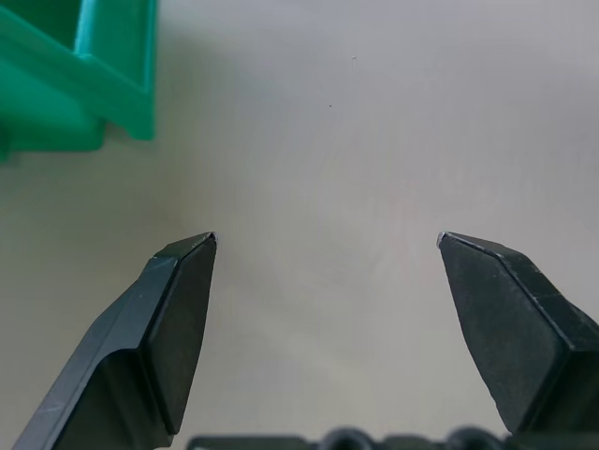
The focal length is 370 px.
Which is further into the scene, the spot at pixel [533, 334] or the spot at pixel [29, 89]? That's the spot at pixel [29, 89].
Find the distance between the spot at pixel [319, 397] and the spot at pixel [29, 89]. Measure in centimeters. It's about 13.9 cm.
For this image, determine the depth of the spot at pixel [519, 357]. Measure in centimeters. About 7.0 cm from the camera.
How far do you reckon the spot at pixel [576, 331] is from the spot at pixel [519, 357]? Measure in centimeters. The distance is about 1.2 cm.
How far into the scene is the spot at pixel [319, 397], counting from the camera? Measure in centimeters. It's roughly 12.6 cm from the lens.
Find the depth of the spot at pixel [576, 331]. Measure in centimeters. The camera is 6.1 cm from the spot at pixel [576, 331].
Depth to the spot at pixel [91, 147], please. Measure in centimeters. 15.2 cm from the camera.
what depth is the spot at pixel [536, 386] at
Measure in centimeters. Looks like 6.5 cm.
